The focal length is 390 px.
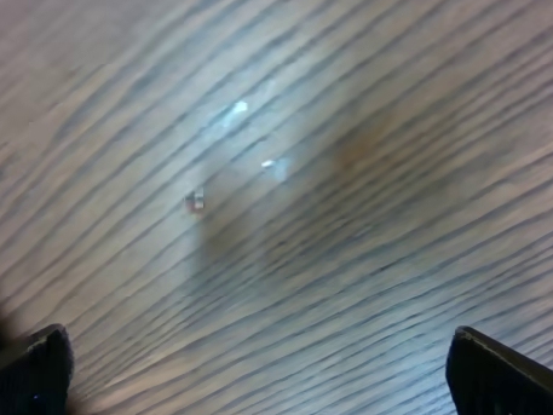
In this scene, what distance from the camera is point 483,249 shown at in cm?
17.1

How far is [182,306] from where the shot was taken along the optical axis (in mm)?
187

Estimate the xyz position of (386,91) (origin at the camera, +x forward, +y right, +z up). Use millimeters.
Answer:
(161, 45, 47)

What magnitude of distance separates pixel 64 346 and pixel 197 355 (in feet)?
0.355

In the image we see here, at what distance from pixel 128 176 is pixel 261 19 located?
0.089 m

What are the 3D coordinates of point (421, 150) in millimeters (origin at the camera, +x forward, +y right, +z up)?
(165, 60, 24)

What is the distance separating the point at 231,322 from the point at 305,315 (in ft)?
0.115

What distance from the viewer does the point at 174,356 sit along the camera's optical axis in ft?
0.630

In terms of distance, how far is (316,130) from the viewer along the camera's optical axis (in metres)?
0.166

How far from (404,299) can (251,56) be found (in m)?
0.125

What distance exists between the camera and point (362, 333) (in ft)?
0.599

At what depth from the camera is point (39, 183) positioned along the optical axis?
7.07 inches

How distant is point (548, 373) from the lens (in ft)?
0.235

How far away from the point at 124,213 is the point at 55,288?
55 mm

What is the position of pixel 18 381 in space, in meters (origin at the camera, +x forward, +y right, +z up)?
(0.073, -0.050, -0.034)

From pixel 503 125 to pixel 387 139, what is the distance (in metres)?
0.046

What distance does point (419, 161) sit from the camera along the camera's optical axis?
16.6 cm

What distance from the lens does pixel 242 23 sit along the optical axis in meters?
0.160

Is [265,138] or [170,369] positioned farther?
[170,369]

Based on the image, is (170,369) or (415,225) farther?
(170,369)
